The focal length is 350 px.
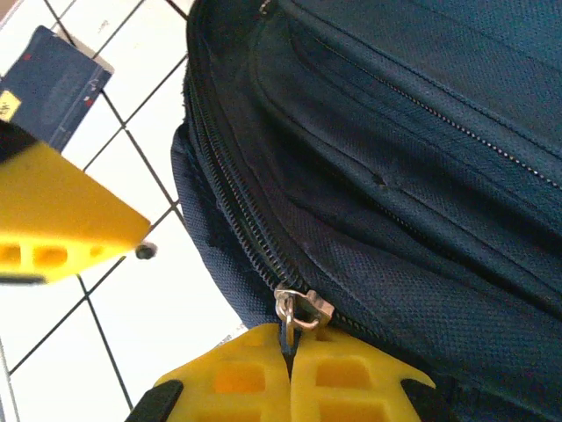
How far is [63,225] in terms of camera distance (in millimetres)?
113

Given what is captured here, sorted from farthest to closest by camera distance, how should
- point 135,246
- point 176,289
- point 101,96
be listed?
point 101,96
point 176,289
point 135,246

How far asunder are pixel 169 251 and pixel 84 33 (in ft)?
0.879

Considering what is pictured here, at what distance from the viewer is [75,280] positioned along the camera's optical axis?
273 millimetres

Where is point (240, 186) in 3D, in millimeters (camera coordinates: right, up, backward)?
(-12, 9, -106)

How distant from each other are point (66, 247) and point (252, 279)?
6.3 centimetres

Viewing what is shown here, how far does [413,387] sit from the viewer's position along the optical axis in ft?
0.194

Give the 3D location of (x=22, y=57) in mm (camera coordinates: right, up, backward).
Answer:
(-275, 167, -366)

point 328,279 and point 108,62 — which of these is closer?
point 328,279

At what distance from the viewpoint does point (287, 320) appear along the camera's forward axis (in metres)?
0.079

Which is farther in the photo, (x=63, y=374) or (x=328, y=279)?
(x=63, y=374)

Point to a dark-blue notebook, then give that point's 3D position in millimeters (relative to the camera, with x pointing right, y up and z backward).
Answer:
(52,89), at (-222, 122, -333)

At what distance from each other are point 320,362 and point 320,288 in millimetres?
20

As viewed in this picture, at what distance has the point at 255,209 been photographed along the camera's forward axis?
101 mm

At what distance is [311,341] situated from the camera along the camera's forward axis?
0.078m

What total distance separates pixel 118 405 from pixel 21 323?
130 mm

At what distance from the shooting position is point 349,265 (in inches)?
3.46

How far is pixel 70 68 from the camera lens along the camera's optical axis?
330mm
